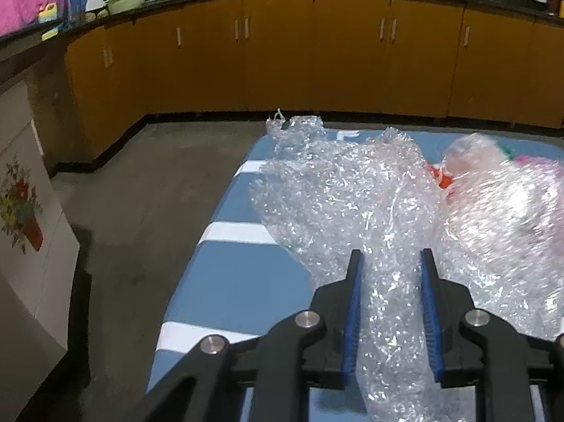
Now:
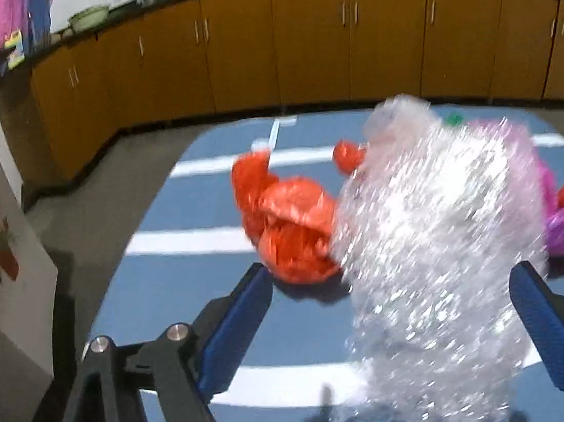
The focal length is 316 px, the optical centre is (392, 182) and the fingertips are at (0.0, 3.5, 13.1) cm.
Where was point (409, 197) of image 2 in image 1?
[490, 213]
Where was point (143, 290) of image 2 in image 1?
[220, 276]
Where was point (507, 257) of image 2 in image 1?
[554, 259]
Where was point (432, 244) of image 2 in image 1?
[508, 246]
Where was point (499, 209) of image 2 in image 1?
[551, 225]
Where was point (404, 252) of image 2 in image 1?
[494, 250]
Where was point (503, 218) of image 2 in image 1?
[554, 231]
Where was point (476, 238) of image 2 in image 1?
[536, 243]
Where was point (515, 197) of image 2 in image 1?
[562, 217]
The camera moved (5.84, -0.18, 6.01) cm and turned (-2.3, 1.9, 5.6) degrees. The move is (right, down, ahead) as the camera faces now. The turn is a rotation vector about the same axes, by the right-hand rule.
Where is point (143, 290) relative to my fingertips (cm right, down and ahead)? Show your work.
Match in image 1: (220, 276)
Lens distortion: too large to triangulate
Depth by eye ≈ 19.0 cm
Right of the camera ≈ -20.9 cm
Down from the camera ≈ 9.1 cm
Offset = (right, down, depth) − fingertips = (-20.9, 9.1, 19.0) − (0.0, 3.5, 13.1) = (-20.9, 5.6, 5.9) cm
Between the fingers? no
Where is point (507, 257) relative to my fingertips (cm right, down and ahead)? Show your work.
Match in image 1: (554, 259)
Lens distortion: too large to triangulate
Depth by eye ≈ 15.2 cm
Right of the camera ≈ 5.9 cm
Down from the camera ≈ 3.8 cm
Offset = (right, down, depth) − fingertips = (5.9, 3.8, 15.2) − (0.0, 3.5, 13.1) = (5.9, 0.3, 2.1) cm
Between the fingers? no
